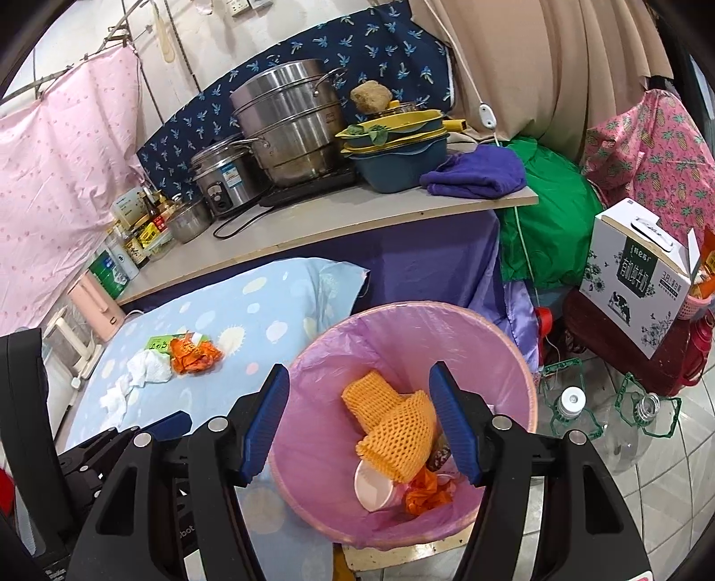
Pixel (467, 303) appears at a camera distance of 659 millimetres.
The z-distance from the camera to pixel (411, 73) is 618 millimetres.
Pixel (382, 124) lies at a distance from pixel (467, 303) of about 496 millimetres.
The photo places pixel (162, 107) at a depth of 828 millimetres.
Going straight from pixel (434, 155) to pixel (162, 107) covers 1321 millimetres.
Measured in 3D, the distance from pixel (332, 181) to pixel (393, 184) is 177 millimetres.
